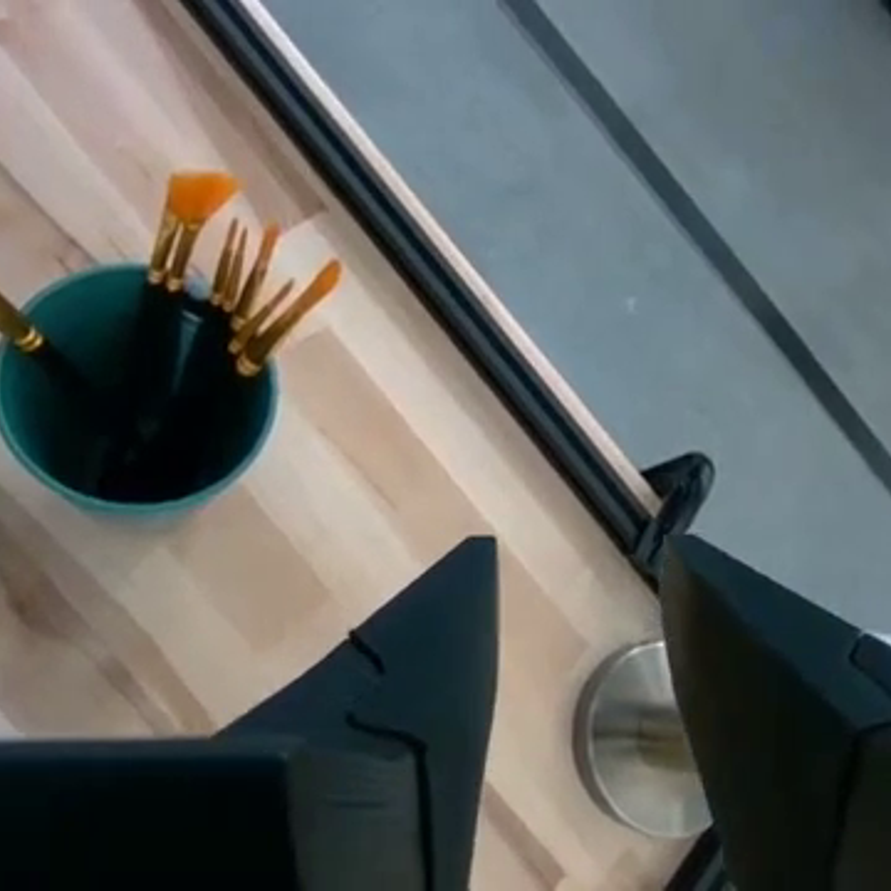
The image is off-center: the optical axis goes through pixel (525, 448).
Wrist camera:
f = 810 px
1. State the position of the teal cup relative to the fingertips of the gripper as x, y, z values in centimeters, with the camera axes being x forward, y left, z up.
(16.5, 16.0, 6.2)
